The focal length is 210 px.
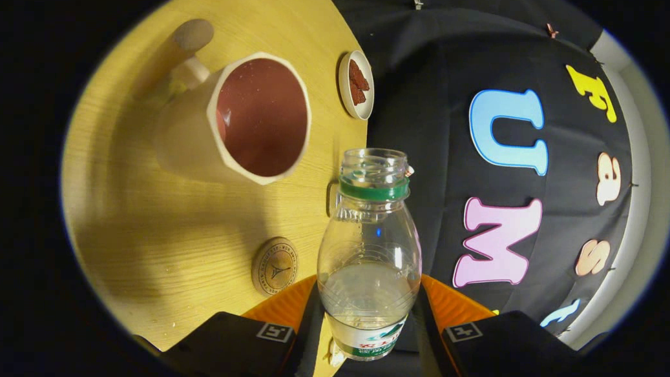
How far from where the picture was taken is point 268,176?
4.37 inches

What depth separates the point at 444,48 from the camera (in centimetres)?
54.0

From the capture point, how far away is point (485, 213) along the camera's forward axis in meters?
0.519

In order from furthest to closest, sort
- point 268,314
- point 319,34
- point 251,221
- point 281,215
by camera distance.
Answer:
point 319,34 > point 281,215 > point 251,221 > point 268,314

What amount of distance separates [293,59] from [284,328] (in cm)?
35.6

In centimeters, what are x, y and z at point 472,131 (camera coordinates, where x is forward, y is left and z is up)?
(52.6, -41.2, 20.6)

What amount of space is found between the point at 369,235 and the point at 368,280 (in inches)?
1.02

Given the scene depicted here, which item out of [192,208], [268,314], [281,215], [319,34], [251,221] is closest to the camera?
[268,314]

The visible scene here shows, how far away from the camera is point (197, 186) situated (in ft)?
0.541

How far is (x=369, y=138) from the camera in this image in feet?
2.174

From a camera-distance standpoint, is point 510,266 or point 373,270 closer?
point 373,270

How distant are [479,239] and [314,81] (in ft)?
2.157

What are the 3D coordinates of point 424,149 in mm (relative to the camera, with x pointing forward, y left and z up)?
(591, -269, 138)

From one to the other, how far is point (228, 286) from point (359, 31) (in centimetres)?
101.7

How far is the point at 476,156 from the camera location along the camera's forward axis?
1.727 ft

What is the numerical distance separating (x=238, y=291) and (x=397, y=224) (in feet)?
0.682

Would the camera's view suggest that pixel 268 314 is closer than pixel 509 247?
Yes

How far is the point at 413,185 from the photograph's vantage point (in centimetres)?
60.9

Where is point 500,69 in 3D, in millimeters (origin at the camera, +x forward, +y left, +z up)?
(458, -557, 502)

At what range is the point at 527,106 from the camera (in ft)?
1.416

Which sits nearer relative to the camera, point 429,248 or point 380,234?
point 380,234

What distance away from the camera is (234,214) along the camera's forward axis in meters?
0.208

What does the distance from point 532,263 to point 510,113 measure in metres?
0.603
